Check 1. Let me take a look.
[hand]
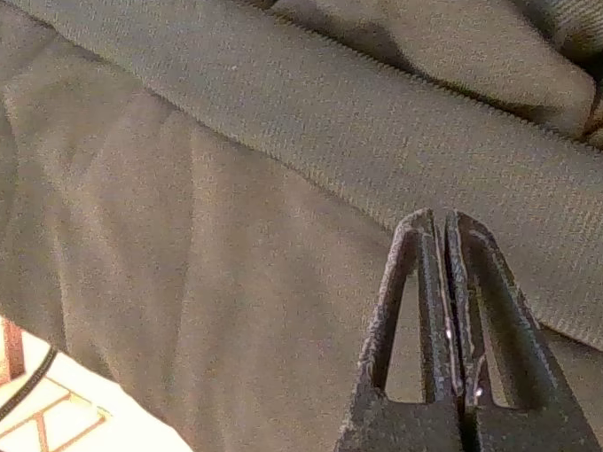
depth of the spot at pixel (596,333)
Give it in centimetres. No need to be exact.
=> 16
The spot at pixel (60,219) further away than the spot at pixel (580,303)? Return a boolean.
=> True
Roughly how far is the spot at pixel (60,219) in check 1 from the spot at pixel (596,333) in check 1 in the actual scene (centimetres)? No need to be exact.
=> 26
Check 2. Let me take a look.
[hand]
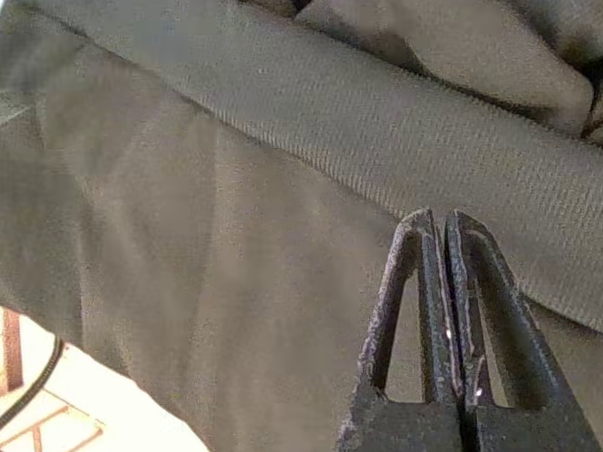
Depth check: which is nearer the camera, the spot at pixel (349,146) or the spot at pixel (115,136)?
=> spot at pixel (349,146)
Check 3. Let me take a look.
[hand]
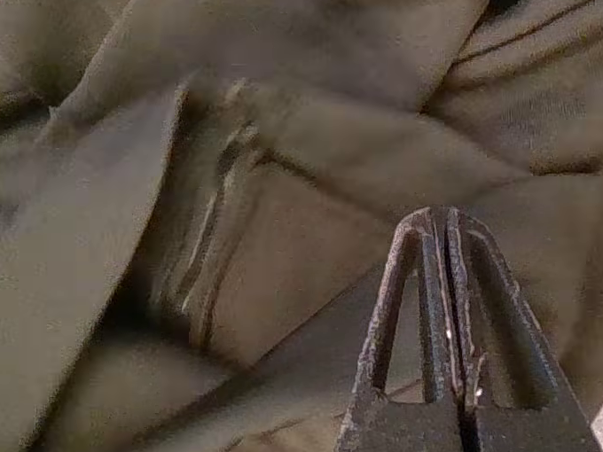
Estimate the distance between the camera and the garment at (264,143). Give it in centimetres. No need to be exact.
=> 23
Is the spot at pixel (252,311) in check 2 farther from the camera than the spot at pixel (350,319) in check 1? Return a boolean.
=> True
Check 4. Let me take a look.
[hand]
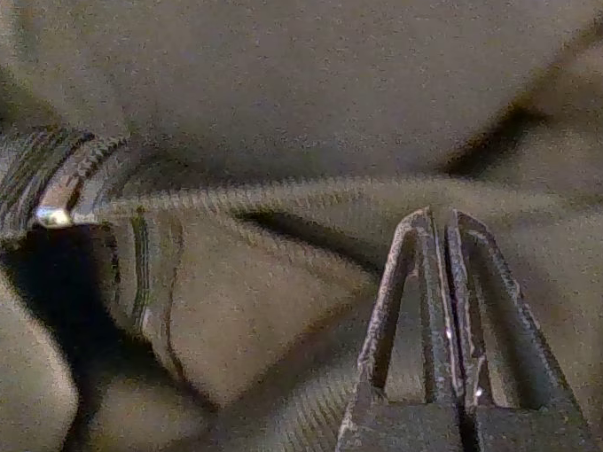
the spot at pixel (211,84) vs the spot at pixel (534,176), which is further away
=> spot at pixel (211,84)
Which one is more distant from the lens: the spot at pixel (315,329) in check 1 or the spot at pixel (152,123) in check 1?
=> spot at pixel (152,123) in check 1
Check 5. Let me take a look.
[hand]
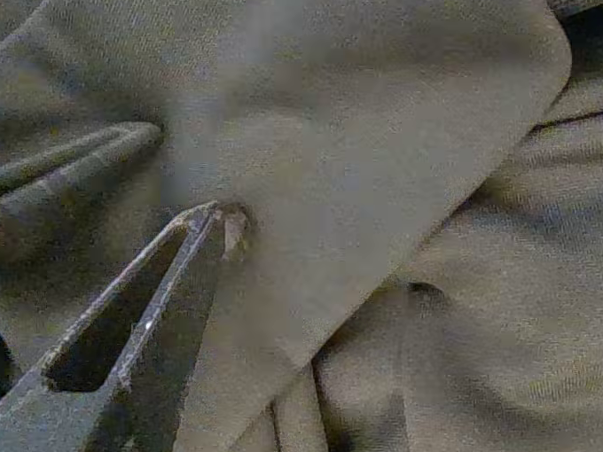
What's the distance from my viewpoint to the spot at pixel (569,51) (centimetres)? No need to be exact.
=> 13
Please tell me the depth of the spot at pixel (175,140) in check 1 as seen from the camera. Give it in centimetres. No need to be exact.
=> 26
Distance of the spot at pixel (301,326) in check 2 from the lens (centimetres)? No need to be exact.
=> 27
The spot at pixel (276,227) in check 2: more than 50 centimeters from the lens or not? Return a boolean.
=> False
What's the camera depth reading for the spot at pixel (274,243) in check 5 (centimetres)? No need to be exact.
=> 17
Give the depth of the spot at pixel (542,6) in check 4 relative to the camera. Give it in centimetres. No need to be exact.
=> 14
